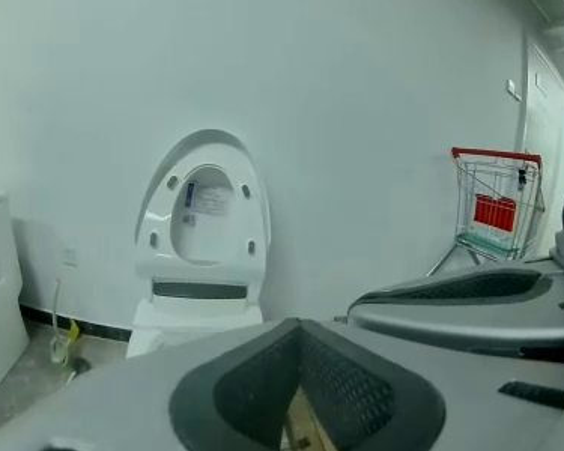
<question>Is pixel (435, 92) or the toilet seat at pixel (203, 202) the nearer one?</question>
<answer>toilet seat at pixel (203, 202)</answer>
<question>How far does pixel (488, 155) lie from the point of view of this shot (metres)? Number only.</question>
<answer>0.813</answer>
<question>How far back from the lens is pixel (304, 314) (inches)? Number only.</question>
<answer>42.1</answer>
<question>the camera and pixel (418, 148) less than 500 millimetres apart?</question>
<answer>No</answer>
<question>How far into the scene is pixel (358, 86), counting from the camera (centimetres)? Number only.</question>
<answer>80.8</answer>
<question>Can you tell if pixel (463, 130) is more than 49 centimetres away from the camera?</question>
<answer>Yes</answer>
